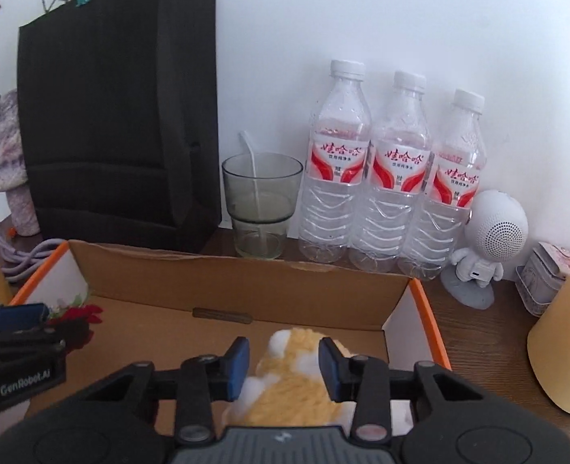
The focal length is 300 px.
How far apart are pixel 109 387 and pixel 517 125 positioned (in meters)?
0.415

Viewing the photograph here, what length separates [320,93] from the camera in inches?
11.90

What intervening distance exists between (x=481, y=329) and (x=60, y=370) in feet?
1.241

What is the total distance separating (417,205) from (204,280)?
22.8 centimetres

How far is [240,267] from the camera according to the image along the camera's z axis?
0.810 ft

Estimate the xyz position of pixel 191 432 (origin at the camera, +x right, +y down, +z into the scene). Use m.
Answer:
(-0.020, 0.041, 0.050)

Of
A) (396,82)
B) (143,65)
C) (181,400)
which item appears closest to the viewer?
(181,400)

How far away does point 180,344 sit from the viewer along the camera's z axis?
0.239 meters

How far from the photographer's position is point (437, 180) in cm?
27.5

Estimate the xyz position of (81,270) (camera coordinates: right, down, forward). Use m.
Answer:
(-0.209, 0.032, 0.258)

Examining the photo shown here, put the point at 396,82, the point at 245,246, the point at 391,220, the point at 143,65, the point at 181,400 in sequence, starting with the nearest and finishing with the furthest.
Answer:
the point at 181,400
the point at 143,65
the point at 396,82
the point at 391,220
the point at 245,246

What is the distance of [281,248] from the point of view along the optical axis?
1.178 feet

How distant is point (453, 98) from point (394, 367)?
0.924ft

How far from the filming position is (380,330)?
0.864ft

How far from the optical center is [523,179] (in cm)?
28.9

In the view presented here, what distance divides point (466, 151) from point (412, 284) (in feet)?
0.505

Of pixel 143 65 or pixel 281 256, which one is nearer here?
pixel 143 65

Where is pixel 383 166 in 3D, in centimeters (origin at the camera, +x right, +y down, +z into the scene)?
(9.5, -6.6, 27.8)

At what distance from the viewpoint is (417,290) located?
0.217m

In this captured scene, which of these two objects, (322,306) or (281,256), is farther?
(281,256)

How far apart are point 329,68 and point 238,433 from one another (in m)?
0.325

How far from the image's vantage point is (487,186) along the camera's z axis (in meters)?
0.307

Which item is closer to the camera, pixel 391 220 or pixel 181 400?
pixel 181 400
